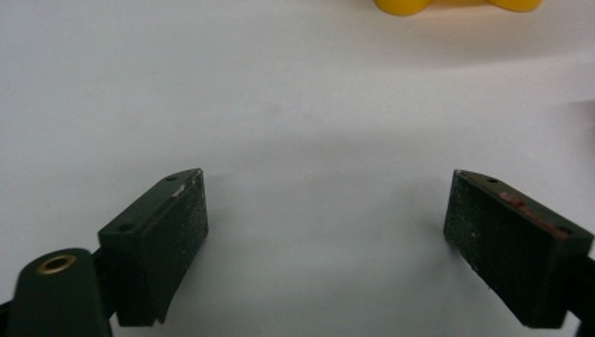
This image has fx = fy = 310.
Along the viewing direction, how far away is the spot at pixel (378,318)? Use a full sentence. Along the camera's viewing axis, the spot at pixel (378,318) is 0.089 m out.
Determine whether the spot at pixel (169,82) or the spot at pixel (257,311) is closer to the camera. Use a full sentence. Checking the spot at pixel (169,82) against the spot at pixel (257,311), the one with less depth is the spot at pixel (257,311).
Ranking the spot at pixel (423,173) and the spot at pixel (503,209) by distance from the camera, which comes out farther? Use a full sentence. Comparing the spot at pixel (423,173) with the spot at pixel (503,209), the object at greater depth is the spot at pixel (423,173).
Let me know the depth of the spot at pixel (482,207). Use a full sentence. The camera is separated from the spot at pixel (482,207) by 0.076 m.
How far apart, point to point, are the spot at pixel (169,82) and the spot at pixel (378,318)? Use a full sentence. The direct distance between the spot at pixel (169,82) and the spot at pixel (378,318) works out to 0.122 m.
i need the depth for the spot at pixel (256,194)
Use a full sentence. Looking through the camera, the spot at pixel (256,194) is about 0.108 m away.
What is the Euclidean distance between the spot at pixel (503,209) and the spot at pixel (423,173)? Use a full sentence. A string stretched from the spot at pixel (503,209) to the spot at pixel (423,173) would measure 0.042 m.
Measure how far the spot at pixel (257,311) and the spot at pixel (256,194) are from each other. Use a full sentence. Taking depth into account, the spot at pixel (257,311) and the spot at pixel (256,194) are 0.038 m apart.
